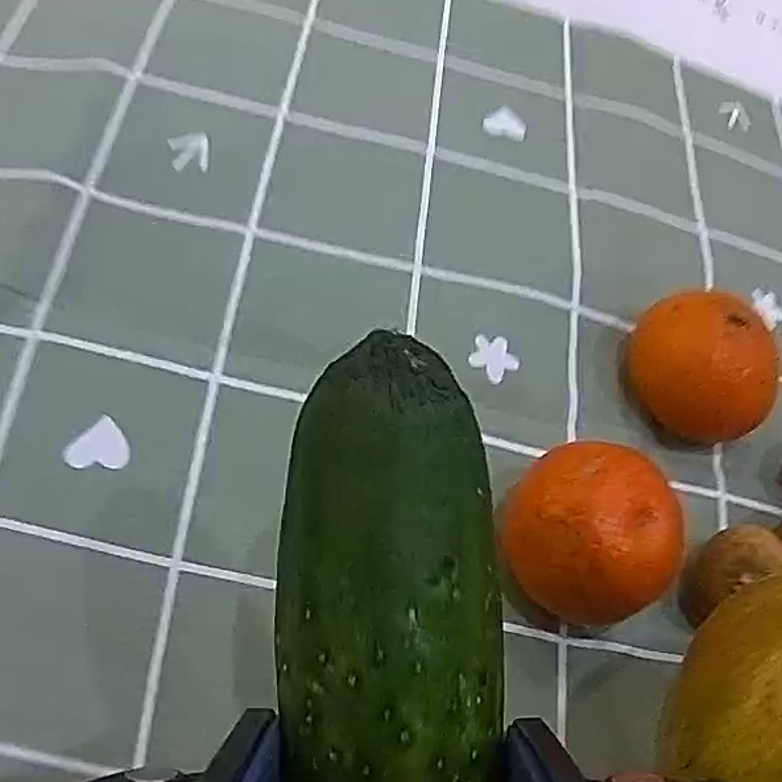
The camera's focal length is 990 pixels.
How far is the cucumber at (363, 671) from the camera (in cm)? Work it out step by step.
Physical span ≈ 3.1 cm
Edge pixels: (276, 671), (501, 671)
Span in pixels = 501 − 276 = 225 px
Depth = focal length × physical span ÷ span in pixels = 990 × 3.1 ÷ 225 = 13.6 cm
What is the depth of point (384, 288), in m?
0.268
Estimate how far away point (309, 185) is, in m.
0.277
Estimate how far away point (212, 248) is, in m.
0.258
